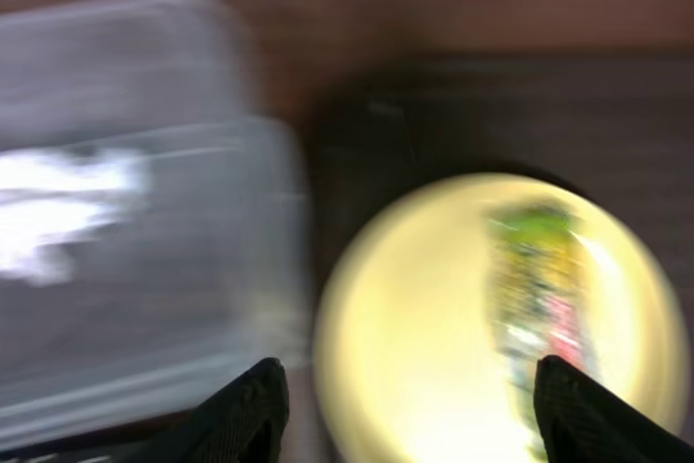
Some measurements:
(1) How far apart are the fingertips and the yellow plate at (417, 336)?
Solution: 137 millimetres
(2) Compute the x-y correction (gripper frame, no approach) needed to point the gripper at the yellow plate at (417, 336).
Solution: right 7 millimetres and down 81 millimetres
